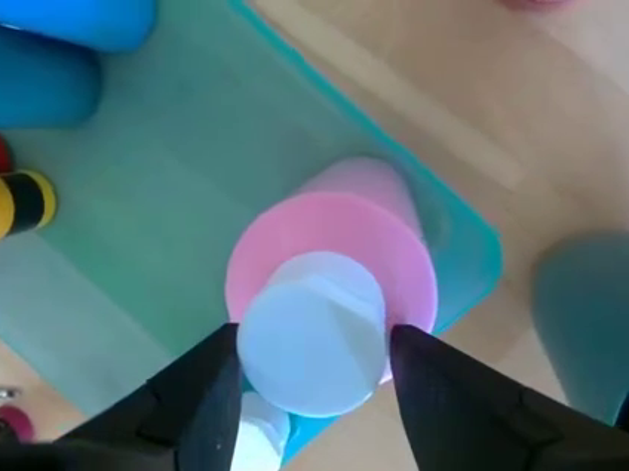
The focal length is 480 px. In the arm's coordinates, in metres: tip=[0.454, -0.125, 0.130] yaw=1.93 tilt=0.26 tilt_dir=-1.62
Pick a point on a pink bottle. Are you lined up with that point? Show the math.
Pink bottle: pixel (333, 302)
Going straight down, the gripper lands at: (324, 344)
Offset right in the picture ~ 0.003 m
Offset up in the picture ~ 0.014 m
Picture right, in the arm's axes = (cos(yaw), sin(yaw)) = (cos(1.93), sin(1.93)) = (-0.352, 0.936)
Picture up, in the arm's axes = (-sin(yaw), cos(yaw)) = (-0.936, -0.352)
Move = offset right * picture right + offset up * picture up = 0.003 * (-0.352, 0.936) + 0.014 * (-0.936, -0.352) = (-0.014, -0.002) m
Target = tip + move = (0.454, -0.125) + (-0.014, -0.002) = (0.440, -0.127) m
Distance to move = sqrt((-0.014)**2 + (-0.002)**2) = 0.014 m
Lined up (within 0.02 m)? 0.014 < 0.02, so yes
